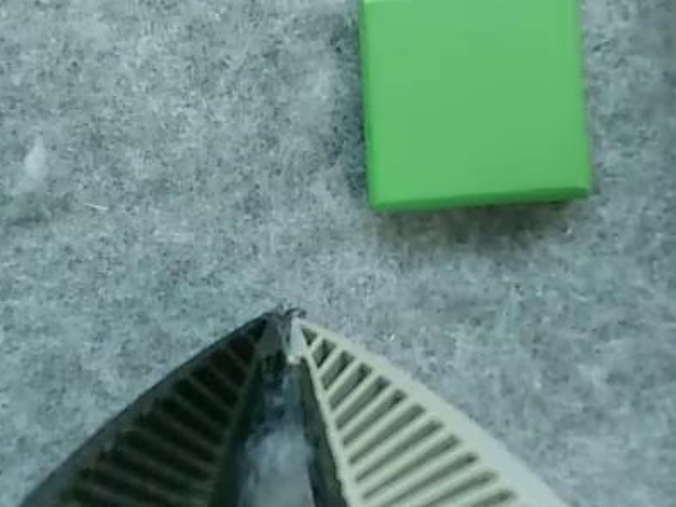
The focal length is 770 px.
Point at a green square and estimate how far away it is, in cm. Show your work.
Pixel: (476, 120)
Endpoints: (364, 103), (583, 89)
Span in pixels = sqrt((583 - 364)^2 + (103 - 89)^2) = 219 px
True span ≈ 3.4 cm
Distance = focal length * true span / span in pixels = 770 * 3.4 / 219 = 12.0 cm
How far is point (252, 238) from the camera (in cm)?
13.4
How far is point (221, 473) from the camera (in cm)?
9.4
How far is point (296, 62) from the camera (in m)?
0.135
